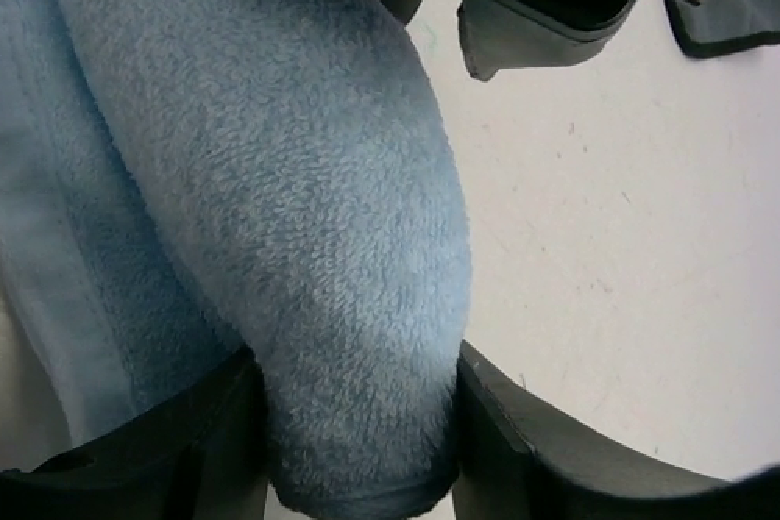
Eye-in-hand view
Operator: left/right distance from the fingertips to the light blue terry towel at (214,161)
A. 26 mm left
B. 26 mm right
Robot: A.
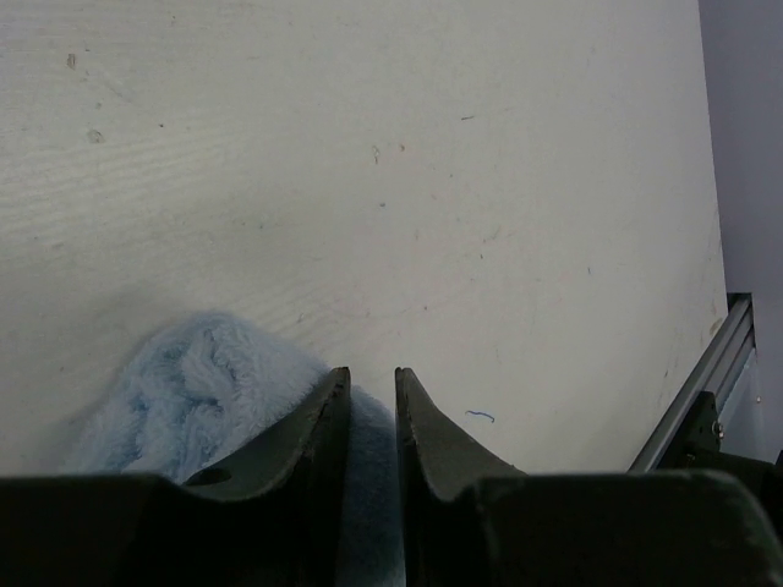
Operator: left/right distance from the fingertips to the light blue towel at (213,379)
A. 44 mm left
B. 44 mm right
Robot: A.
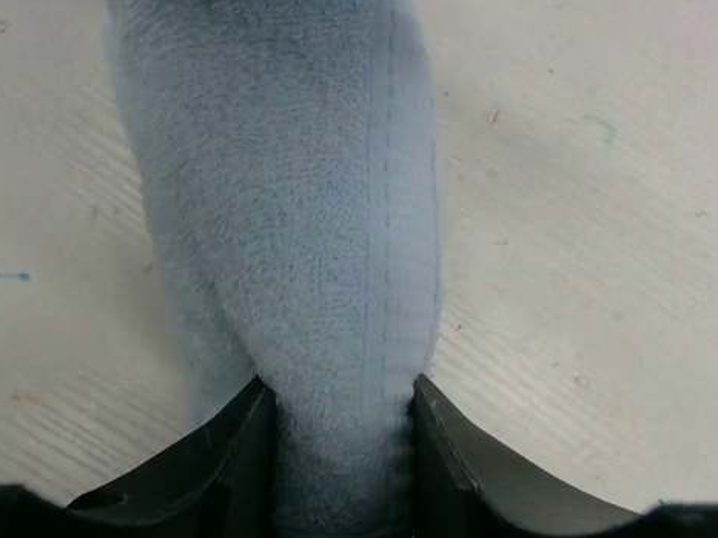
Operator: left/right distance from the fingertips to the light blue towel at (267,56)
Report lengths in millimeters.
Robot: 17 mm left
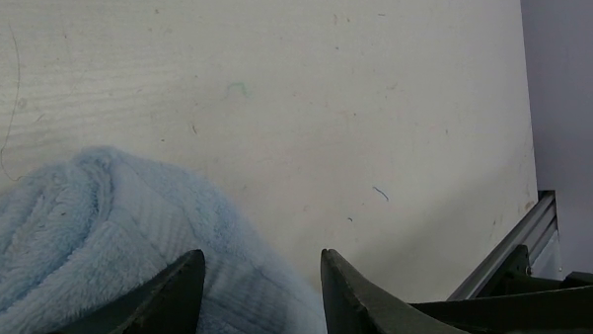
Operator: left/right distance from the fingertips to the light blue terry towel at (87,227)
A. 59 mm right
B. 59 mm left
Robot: B.
